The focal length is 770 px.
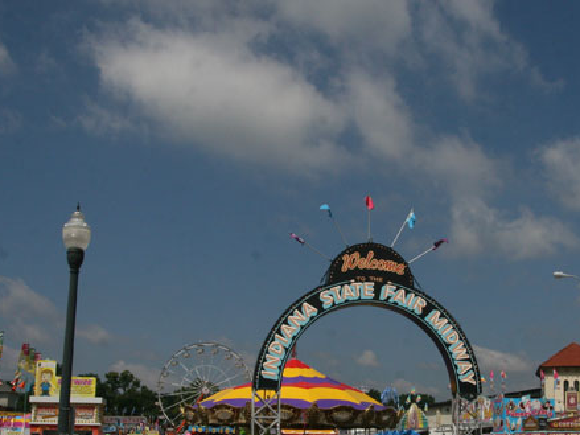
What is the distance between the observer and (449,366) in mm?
28312

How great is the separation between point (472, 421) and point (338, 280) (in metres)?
7.05

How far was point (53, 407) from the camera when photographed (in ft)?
128

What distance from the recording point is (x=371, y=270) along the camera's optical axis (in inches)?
1110

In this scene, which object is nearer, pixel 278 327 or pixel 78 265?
pixel 78 265

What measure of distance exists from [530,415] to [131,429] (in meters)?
29.8

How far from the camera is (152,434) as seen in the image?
2383 inches

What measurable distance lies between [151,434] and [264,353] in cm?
3668

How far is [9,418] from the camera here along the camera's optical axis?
143 feet

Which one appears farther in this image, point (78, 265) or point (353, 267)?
point (353, 267)

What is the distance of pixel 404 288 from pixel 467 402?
4866mm

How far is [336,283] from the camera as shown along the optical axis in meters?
27.8

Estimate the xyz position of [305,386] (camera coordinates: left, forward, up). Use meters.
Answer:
(-0.75, 35.55, -7.91)

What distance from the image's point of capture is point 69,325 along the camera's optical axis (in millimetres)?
11858

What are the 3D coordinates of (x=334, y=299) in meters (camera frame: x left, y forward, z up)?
(-1.63, 27.61, -2.97)

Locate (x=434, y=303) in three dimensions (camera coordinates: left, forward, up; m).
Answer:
(-5.41, 28.37, -3.23)

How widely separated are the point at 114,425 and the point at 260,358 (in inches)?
1650

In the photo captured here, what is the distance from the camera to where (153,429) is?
69.9 metres

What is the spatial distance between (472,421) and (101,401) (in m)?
22.3

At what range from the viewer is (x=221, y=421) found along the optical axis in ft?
116
